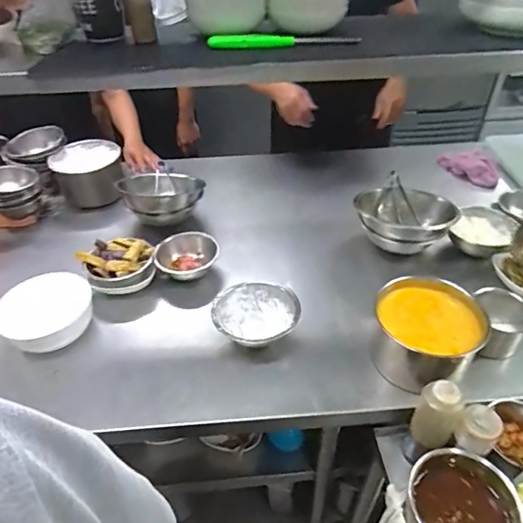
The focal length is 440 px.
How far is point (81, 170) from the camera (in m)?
1.26
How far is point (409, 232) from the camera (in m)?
1.06
